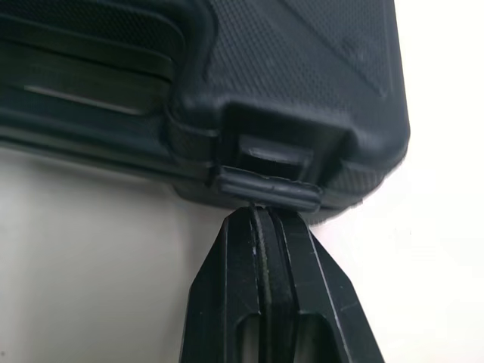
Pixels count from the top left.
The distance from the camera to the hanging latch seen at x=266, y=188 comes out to 0.07 meters.
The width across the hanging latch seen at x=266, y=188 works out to 0.02 meters.
